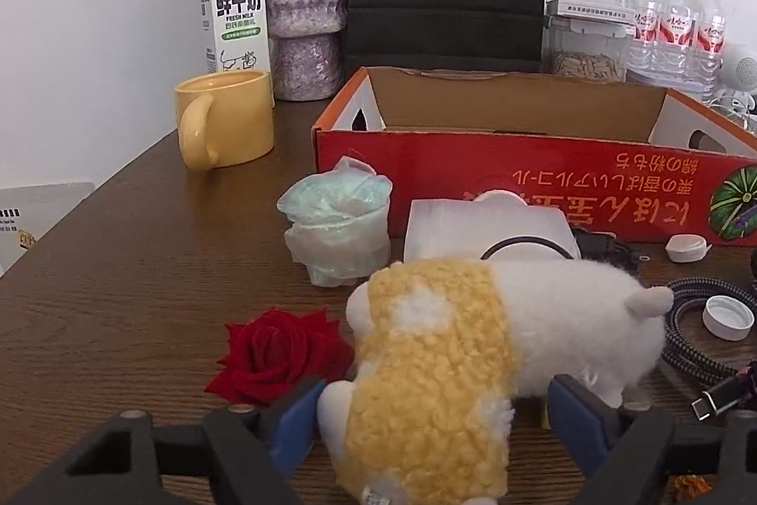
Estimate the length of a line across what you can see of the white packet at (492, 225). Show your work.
Actual span: about 8.2 cm
Endpoints: (407, 226), (569, 225)
Span in pixels = sqrt((569 - 407)^2 + (226 - 225)^2) = 162 px
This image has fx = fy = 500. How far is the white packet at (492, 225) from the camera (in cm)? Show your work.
Depth = focal length * actual span / span in pixels = 500 * 8.2 / 162 = 25.3 cm
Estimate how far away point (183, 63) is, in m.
0.70
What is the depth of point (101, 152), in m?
0.77
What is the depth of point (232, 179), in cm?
40.2
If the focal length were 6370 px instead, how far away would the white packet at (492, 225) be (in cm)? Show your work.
Depth = focal length * actual span / span in pixels = 6370 * 8.2 / 162 = 322.4 cm
